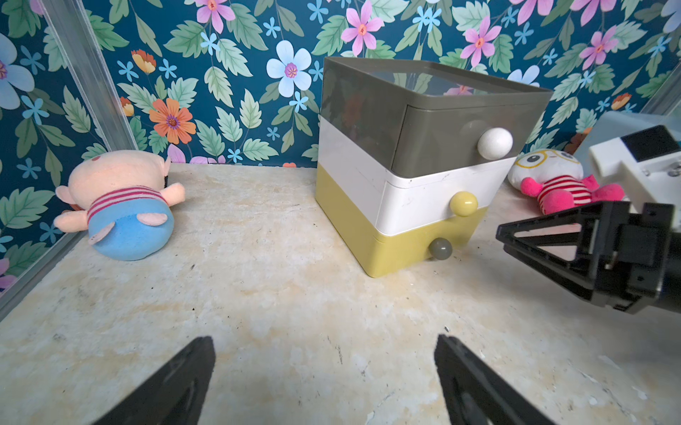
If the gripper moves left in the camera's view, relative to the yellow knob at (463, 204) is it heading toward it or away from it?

away from it

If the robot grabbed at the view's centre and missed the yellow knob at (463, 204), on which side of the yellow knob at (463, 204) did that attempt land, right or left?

left

